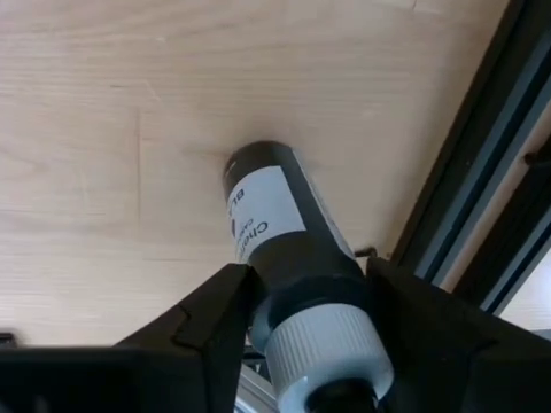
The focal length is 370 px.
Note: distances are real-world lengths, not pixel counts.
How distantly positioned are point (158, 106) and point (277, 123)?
46 mm

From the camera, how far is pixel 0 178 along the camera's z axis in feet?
0.465

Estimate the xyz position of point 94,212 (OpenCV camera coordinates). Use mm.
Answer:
(-78, 3, 157)

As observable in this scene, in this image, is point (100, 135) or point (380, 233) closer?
point (100, 135)

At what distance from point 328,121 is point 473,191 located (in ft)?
0.255

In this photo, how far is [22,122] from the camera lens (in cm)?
13.1

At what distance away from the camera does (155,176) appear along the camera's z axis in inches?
6.02

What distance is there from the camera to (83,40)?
0.394ft

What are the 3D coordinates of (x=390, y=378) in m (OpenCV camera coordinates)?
(0.025, 0.038, 0.081)

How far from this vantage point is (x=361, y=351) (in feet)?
0.251

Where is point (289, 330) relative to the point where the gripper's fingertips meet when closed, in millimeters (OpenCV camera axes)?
(-7, 9, -25)

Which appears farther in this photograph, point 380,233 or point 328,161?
point 380,233

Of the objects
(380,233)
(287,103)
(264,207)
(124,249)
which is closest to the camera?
(264,207)

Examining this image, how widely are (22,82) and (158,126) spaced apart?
46 mm

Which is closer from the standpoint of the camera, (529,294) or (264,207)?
(264,207)

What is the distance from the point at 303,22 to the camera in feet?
0.423

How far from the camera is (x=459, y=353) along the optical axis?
0.200ft

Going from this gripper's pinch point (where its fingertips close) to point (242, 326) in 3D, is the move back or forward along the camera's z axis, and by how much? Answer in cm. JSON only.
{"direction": "back", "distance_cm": 2.2}

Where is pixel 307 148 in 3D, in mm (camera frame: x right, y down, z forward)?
(13, -25, 157)

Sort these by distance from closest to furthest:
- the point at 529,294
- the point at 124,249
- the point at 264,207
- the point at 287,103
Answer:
1. the point at 264,207
2. the point at 287,103
3. the point at 124,249
4. the point at 529,294

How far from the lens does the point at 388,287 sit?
88 mm

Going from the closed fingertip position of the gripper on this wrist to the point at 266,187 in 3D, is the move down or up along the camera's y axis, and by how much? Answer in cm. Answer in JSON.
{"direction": "up", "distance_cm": 2.6}

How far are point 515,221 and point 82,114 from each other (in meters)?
0.211

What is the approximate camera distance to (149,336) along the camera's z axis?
0.197 feet

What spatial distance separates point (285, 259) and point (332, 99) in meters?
0.078

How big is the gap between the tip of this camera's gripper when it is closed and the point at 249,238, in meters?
0.022
